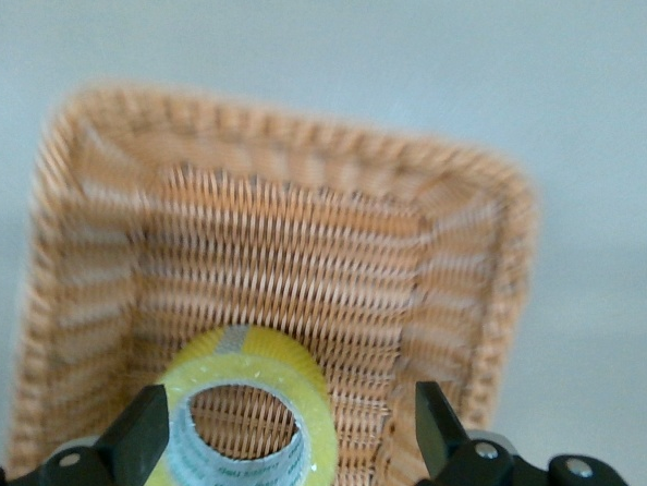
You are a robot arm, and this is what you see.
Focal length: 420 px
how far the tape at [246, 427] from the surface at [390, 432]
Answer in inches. about 3.7 in
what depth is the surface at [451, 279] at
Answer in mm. about 235 mm
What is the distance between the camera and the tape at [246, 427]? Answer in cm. about 27.5 cm
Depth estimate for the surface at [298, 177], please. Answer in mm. about 238 mm
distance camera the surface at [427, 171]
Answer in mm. about 211 mm
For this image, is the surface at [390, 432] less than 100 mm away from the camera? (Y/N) N
